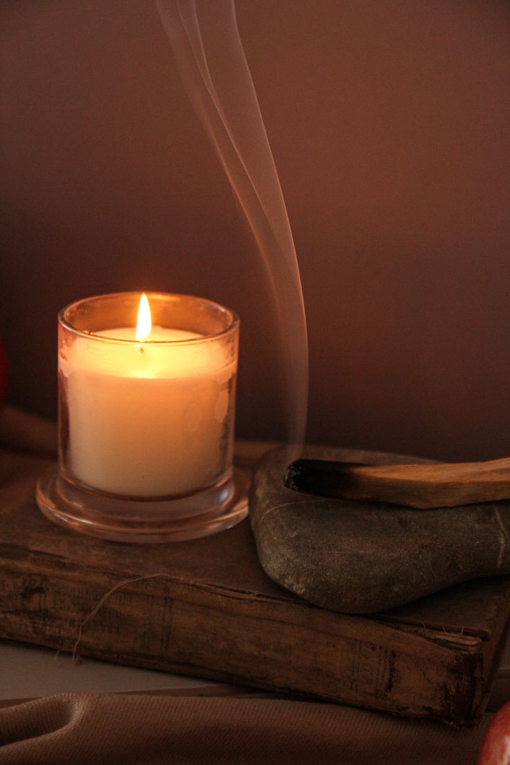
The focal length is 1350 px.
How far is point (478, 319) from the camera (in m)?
0.667
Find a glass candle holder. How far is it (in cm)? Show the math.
Position in the image: (146, 420)
Endpoints: (141, 540), (150, 294)
Span in pixels = sqrt((150 - 141)**2 + (540 - 294)**2) = 246 px
True span ~ 10.7 cm
Depth = focal length * true span / span in pixels = 1350 * 10.7 / 246 = 58.7 cm
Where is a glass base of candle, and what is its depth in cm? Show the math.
Position in the image: (142, 512)
Endpoints: (39, 507), (246, 513)
Span in pixels = sqrt((246 - 39)**2 + (513 - 507)**2) = 207 px
True span ~ 9.1 cm
Depth = focal length * true span / span in pixels = 1350 * 9.1 / 207 = 59.3 cm
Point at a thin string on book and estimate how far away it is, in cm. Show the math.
Position in the image: (101, 603)
Endpoints: (55, 657), (163, 572)
Span in pixels = sqrt((163 - 55)**2 + (657 - 572)**2) = 137 px
True span ~ 5.8 cm
Depth = focal length * true span / span in pixels = 1350 * 5.8 / 137 = 57.2 cm
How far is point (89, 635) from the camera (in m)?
0.562
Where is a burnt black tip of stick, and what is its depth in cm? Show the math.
Position in the image: (319, 477)
Endpoints: (283, 477), (352, 477)
Span in pixels = 352 - 283 = 69 px
True span ~ 2.9 cm
Depth = focal length * true span / span in pixels = 1350 * 2.9 / 69 = 56.7 cm
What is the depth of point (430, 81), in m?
0.629
